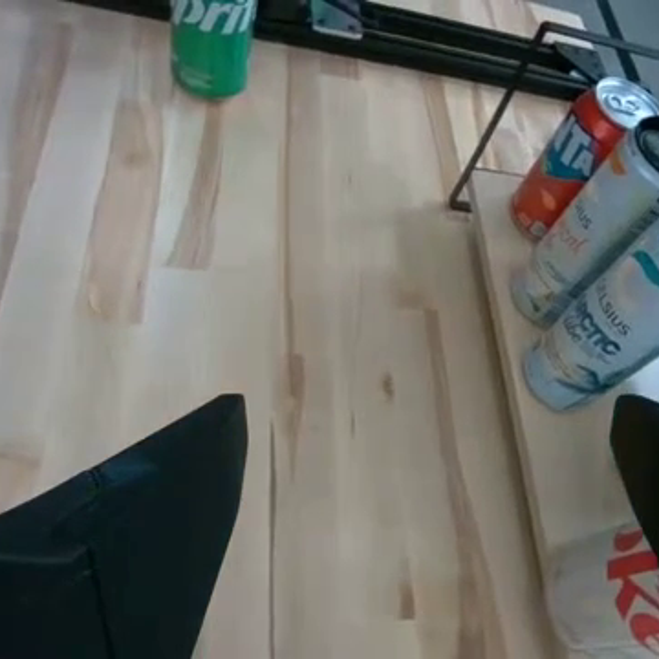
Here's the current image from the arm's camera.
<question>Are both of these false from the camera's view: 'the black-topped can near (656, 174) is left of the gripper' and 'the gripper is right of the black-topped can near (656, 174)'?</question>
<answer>yes</answer>
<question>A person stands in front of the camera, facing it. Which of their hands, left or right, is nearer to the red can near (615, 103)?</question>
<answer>left</answer>
